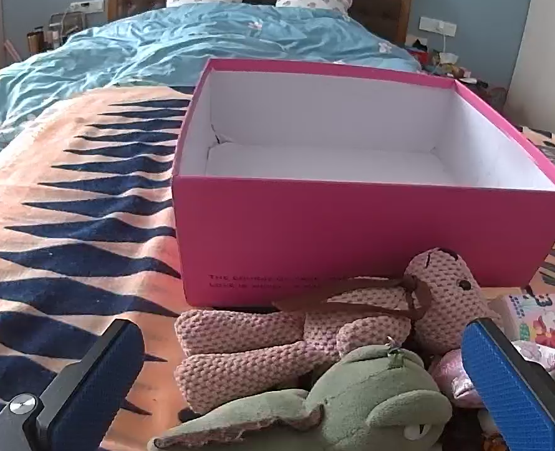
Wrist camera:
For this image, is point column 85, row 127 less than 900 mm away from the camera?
yes
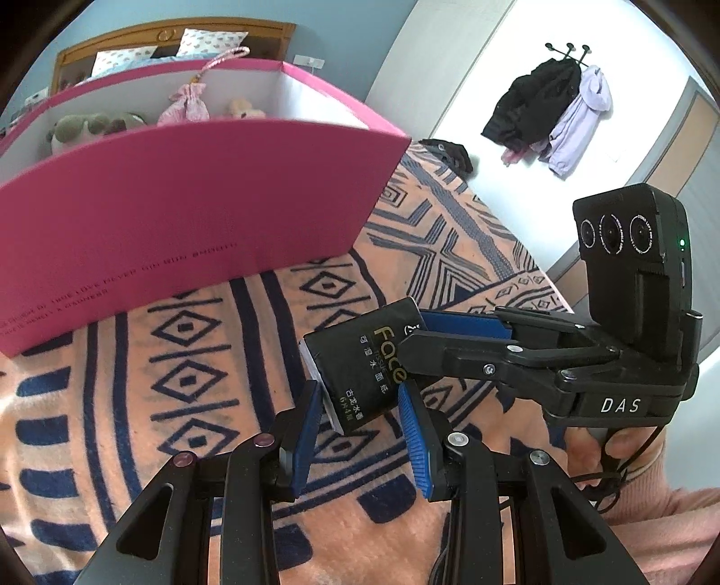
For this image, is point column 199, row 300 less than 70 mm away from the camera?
no
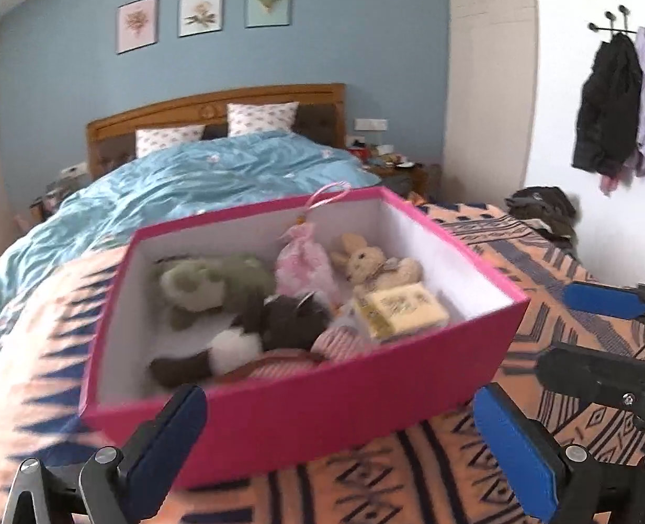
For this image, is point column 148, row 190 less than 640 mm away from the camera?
no
